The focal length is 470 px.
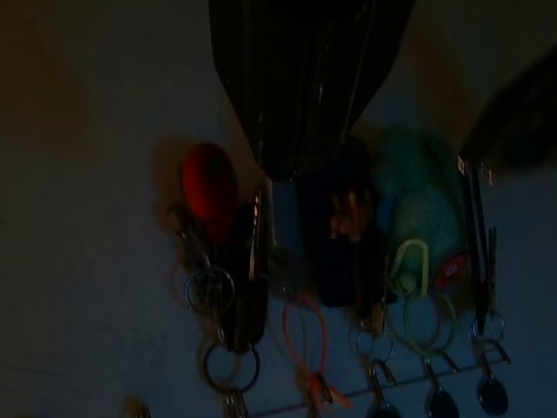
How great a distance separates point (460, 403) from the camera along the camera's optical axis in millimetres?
261

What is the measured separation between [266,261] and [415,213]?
3.52 inches

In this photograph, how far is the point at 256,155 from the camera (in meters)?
0.098

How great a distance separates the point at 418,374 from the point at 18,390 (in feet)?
0.650

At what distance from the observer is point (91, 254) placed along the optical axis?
0.200m

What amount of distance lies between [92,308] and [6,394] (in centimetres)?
4.6

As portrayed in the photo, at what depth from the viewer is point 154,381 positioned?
198mm

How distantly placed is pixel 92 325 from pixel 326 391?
11.6 cm

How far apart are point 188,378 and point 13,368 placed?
2.84 inches

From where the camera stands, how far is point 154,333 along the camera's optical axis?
204 mm

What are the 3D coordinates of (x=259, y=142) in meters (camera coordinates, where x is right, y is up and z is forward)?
(-0.004, 0.013, 0.093)

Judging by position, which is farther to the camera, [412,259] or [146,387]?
[412,259]

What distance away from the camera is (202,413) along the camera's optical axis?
8.01 inches

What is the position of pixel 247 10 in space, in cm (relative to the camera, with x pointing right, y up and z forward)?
(-0.5, 3.0, 7.1)

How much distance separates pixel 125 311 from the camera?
201 mm

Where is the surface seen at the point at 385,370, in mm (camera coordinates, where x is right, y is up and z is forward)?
(57, -86, 250)

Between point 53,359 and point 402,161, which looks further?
point 402,161

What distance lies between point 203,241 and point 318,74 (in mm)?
146

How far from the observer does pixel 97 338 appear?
0.193 metres

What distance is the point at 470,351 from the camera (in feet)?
0.899

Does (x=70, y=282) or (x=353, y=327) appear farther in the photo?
(x=353, y=327)
